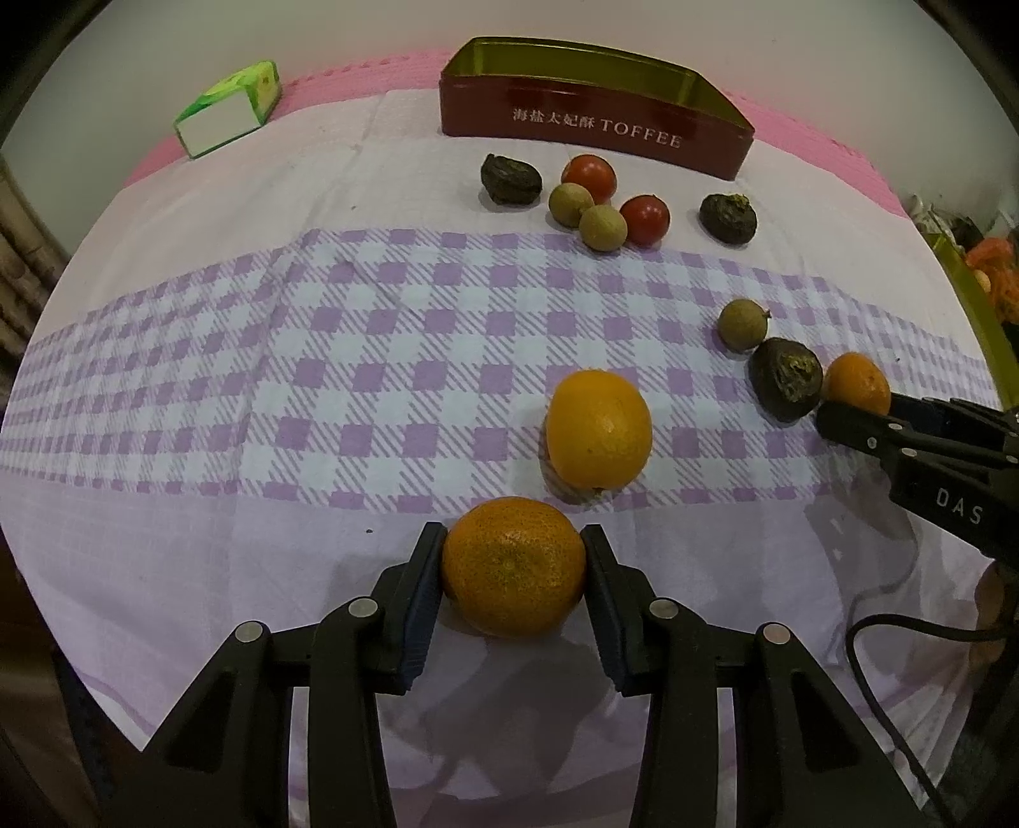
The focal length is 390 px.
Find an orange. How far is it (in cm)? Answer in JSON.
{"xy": [514, 558], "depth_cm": 9.4}
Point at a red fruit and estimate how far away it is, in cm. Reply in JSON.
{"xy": [645, 214], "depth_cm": 16.4}
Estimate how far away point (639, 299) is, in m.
0.166
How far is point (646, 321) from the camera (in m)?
0.162
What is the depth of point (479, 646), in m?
0.113
